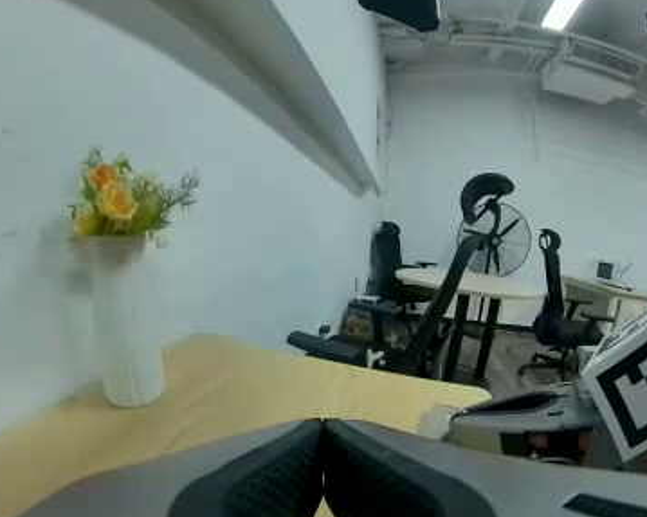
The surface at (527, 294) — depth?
131.7 cm.
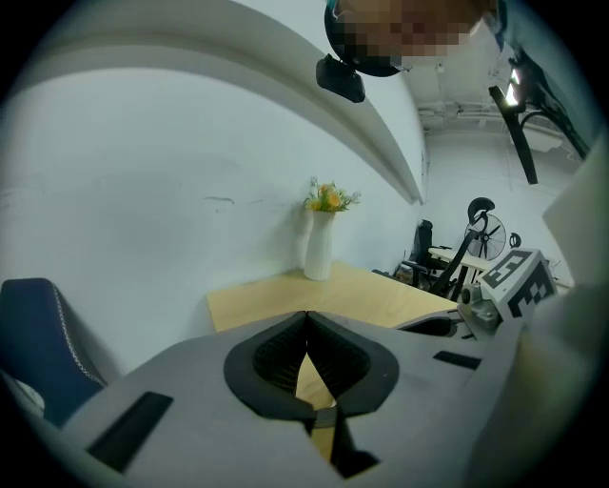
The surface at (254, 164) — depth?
37.5 cm.
